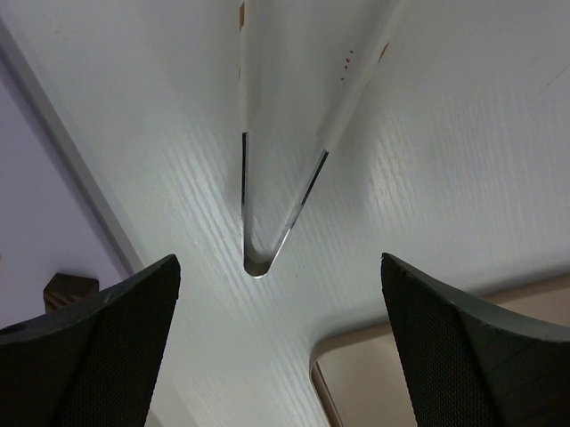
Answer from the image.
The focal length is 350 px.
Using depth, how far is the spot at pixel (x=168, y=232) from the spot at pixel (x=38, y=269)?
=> 3 inches
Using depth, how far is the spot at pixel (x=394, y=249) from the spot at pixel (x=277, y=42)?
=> 5 inches
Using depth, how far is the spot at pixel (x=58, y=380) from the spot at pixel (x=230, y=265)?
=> 5 inches
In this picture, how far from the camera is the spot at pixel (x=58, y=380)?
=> 3 inches
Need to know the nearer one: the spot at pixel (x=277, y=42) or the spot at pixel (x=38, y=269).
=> the spot at pixel (x=277, y=42)
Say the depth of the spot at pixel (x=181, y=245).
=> 8 inches
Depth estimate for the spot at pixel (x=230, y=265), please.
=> 8 inches
